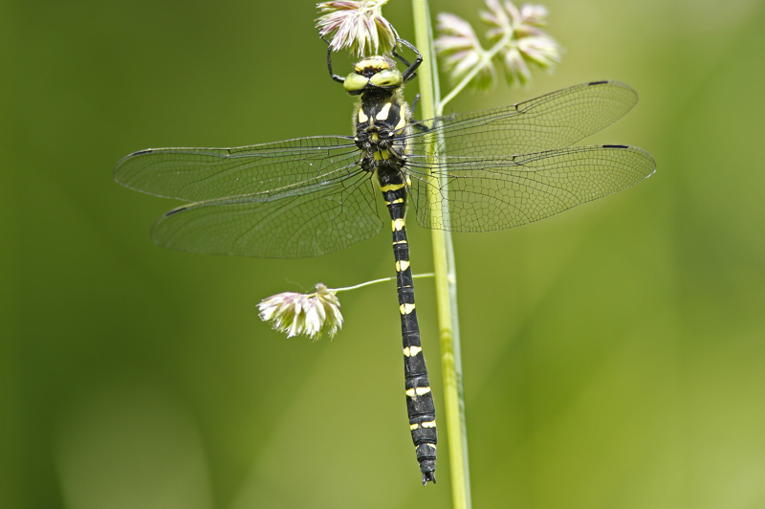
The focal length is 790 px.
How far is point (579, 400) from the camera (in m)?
0.185
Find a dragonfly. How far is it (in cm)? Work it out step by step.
Position in the image: (404, 173)
Edges: (156, 223), (645, 154)
Size in pixels = sqrt((645 - 156)^2 + (223 - 154)^2) = 494 px
Physical size ≈ 9.0 cm
Depth = focal length * physical size / size in pixels = 790 * 9.0 / 494 = 14.4 cm
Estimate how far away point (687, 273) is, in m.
0.190
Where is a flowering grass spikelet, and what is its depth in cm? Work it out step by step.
Position in the image: (303, 313)
Edges: (259, 311), (341, 314)
Size in pixels = sqrt((341 - 259)^2 + (314 - 311)^2) = 82 px
Physical size ≈ 1.4 cm
Depth = focal length * physical size / size in pixels = 790 * 1.4 / 82 = 13.5 cm
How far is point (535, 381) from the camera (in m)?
0.188
